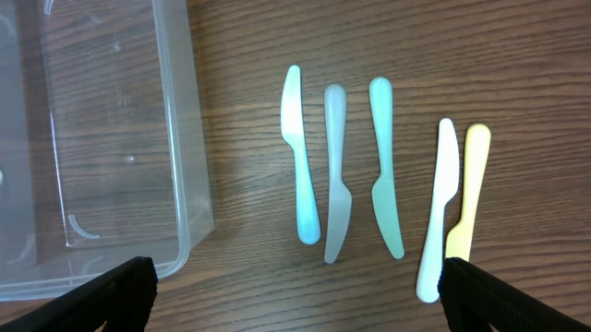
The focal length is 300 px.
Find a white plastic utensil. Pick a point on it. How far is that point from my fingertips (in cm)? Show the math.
Where the fingertips would meet: pixel (292, 274), depth ~ 9.5 cm
White plastic utensil: pixel (448, 153), depth ~ 28.7 cm
Forward = object depth - fingertip depth = 28.7 - 9.5 = 19.2 cm
Right of the fingertips ~ 15.0 cm
Down from the fingertips ~ -4.5 cm
Straight-line distance = sqrt(forward**2 + right**2 + down**2) = sqrt(19.2**2 + 15.0**2 + (-4.5)**2) = 24.8 cm
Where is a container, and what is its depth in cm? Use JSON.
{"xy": [105, 197], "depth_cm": 31.2}
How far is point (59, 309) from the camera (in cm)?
6.1
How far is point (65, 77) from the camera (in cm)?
31.8
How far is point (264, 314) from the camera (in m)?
0.297
